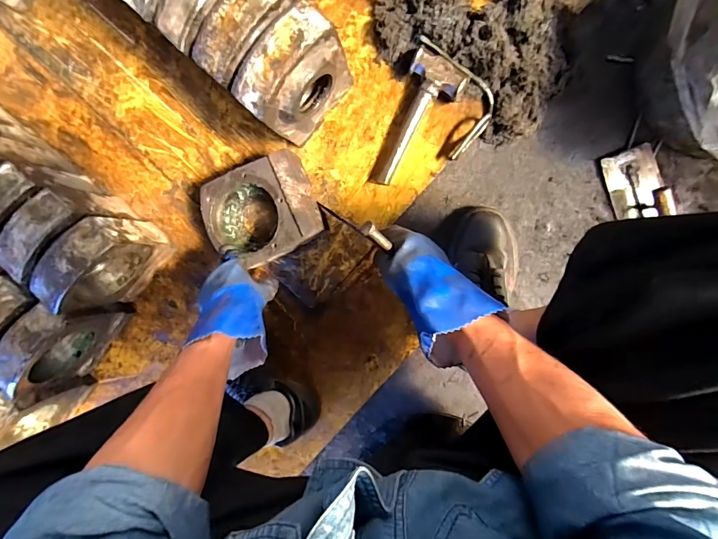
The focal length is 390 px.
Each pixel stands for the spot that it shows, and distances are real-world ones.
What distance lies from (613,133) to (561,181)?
11.2cm

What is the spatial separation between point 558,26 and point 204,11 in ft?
1.770

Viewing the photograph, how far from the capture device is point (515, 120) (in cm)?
63.6

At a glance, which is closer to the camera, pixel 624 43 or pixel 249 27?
pixel 249 27

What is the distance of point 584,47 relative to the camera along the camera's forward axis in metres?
0.648

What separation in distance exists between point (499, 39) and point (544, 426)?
57.2cm

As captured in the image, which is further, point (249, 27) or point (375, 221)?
point (375, 221)

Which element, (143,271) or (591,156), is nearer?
(591,156)

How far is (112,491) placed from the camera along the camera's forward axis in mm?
279

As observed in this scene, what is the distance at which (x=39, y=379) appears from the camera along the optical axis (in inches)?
27.50

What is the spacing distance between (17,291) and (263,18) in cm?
59.0

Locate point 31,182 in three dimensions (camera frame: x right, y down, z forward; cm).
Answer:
(-52.5, -13.9, 62.5)

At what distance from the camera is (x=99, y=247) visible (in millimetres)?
608

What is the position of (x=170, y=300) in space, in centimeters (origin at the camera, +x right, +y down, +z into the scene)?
(-38.3, 6.4, 79.4)

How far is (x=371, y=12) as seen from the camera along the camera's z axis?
0.681 metres

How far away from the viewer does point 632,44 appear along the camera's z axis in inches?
25.94

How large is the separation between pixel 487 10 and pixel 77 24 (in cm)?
76.4

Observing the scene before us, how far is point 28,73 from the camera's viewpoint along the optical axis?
30.82 inches

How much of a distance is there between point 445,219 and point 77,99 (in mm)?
762

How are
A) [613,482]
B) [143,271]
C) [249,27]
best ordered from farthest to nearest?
1. [143,271]
2. [249,27]
3. [613,482]

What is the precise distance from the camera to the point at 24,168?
2.052ft

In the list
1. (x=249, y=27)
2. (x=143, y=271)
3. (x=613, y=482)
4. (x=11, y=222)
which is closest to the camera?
(x=613, y=482)

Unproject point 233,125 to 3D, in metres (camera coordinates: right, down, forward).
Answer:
(-0.238, -0.272, 0.738)
